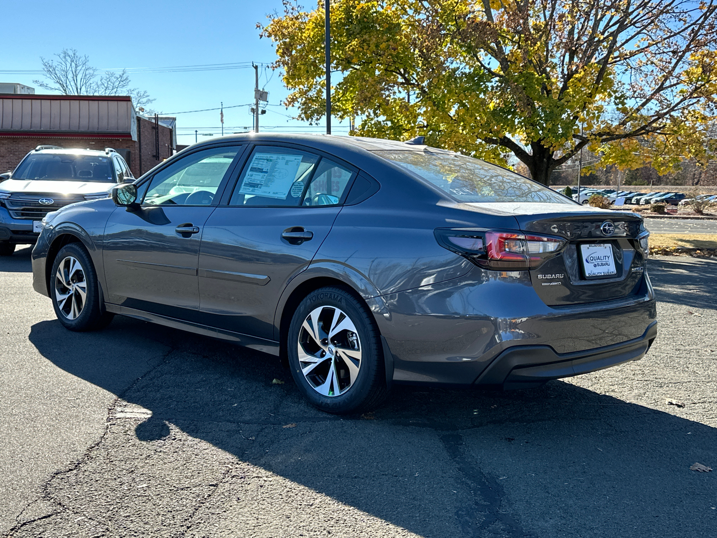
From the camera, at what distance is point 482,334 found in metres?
3.25

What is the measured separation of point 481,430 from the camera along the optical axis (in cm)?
369

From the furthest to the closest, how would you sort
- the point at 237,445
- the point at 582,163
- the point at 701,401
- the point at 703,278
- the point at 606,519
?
the point at 582,163, the point at 703,278, the point at 701,401, the point at 237,445, the point at 606,519

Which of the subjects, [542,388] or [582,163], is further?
[582,163]

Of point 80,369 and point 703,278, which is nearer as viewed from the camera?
point 80,369

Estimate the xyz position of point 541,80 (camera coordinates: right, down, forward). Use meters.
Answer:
(4.51, -4.64, 16.16)

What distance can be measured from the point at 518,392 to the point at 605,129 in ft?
50.2

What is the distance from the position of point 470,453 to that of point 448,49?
51.3 ft

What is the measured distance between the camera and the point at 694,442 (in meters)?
3.58

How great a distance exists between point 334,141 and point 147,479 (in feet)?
7.47

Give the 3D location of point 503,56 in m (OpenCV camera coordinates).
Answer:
(3.75, -5.51, 17.03)

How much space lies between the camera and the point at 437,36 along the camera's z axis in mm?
16578

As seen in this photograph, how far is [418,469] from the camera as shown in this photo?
3145mm

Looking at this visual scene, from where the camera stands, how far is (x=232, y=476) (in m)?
3.03

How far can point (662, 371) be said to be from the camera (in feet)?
16.4

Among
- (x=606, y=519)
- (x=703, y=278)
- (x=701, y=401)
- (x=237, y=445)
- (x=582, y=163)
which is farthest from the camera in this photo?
(x=582, y=163)

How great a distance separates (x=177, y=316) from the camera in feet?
15.6

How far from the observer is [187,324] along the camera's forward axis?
185 inches

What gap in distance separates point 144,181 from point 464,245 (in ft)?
9.85

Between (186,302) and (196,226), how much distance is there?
21.5 inches

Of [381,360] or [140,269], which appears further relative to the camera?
[140,269]

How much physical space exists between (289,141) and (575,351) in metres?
2.22

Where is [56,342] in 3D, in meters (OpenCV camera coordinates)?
(-2.45, 0.59, 5.31)
